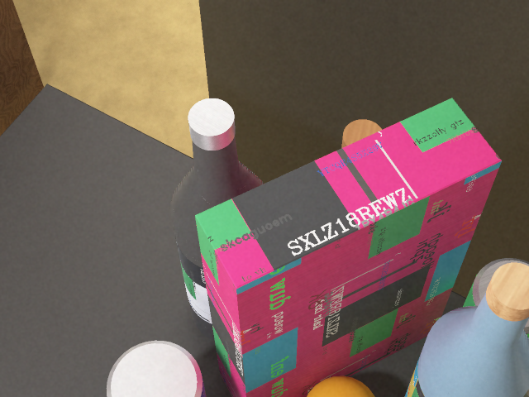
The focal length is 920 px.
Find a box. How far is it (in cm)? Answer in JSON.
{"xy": [344, 254], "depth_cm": 58.7}
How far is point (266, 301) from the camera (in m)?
0.586
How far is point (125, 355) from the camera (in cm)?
71.7
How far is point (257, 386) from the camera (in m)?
0.714
